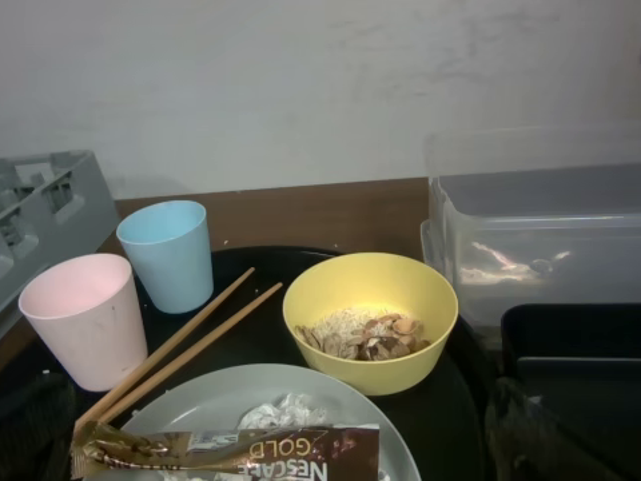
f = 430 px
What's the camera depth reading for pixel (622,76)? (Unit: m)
0.552 m
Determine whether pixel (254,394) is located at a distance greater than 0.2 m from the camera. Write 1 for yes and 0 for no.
1
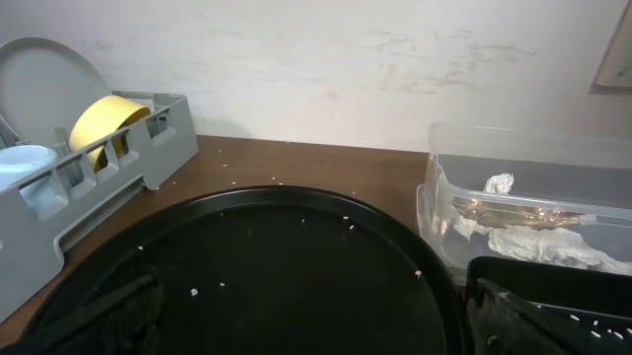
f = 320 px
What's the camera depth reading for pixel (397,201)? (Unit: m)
0.457 m
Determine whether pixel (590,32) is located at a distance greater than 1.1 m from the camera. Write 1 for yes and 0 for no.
0
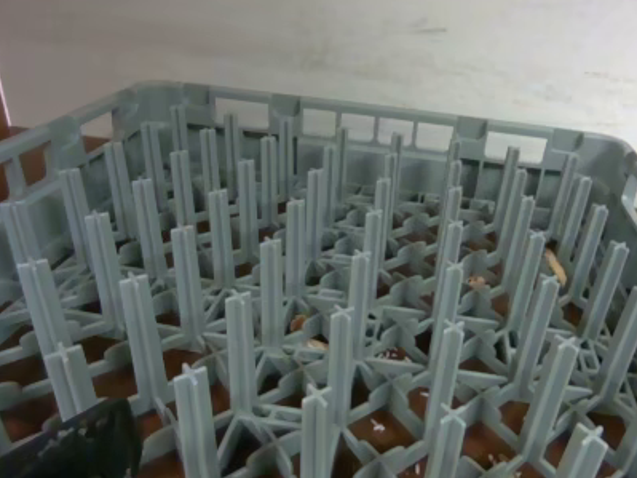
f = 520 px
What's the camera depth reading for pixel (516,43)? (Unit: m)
0.525 m
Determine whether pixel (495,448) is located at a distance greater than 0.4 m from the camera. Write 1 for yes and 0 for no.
0
